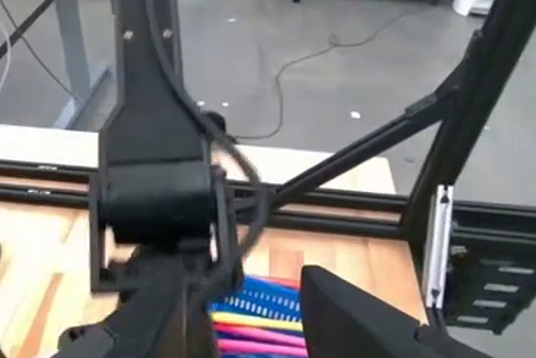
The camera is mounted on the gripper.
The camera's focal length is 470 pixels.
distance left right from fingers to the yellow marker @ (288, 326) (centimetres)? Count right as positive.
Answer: 8.4
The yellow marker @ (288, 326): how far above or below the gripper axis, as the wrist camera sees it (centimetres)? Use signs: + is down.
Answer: 24.8
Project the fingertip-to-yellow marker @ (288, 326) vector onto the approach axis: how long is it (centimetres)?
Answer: 35.3
